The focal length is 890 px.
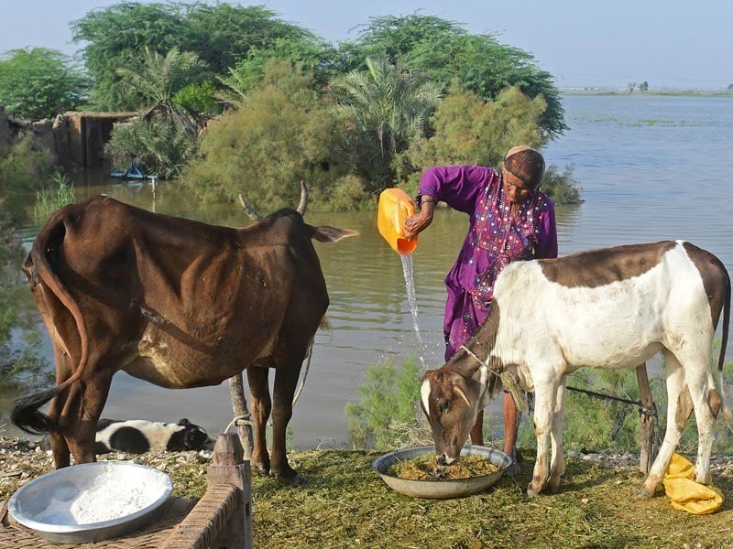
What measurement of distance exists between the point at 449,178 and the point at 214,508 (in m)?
2.89

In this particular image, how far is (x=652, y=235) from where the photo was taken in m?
20.3

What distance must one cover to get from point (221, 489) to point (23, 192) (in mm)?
13318

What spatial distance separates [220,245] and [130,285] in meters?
0.57

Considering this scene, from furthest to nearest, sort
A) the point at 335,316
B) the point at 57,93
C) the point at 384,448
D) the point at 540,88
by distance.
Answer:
the point at 57,93 > the point at 540,88 > the point at 335,316 > the point at 384,448

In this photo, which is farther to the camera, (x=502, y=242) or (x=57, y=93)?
(x=57, y=93)

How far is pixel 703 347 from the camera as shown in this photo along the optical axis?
465 centimetres

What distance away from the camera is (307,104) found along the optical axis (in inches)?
1049

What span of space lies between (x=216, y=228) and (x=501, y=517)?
7.19ft

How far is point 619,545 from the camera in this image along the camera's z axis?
14.4 ft

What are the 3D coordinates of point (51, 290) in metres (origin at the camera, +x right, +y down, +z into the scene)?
(-1.55, 0.08, 4.40)

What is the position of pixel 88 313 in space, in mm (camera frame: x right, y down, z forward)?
(-1374, 192, 4418)

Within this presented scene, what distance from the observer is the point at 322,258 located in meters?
19.6

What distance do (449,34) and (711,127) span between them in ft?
139

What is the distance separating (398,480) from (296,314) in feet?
3.62

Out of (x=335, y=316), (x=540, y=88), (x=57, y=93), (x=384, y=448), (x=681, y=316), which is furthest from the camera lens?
(x=57, y=93)

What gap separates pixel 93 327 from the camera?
14.5ft

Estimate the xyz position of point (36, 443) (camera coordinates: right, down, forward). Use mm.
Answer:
(-2944, 1506, 7969)

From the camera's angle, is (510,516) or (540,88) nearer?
(510,516)

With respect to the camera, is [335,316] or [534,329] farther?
[335,316]

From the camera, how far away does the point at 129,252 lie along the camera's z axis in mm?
4531

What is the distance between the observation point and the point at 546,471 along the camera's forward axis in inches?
199

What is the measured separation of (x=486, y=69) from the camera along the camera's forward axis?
34.0 m
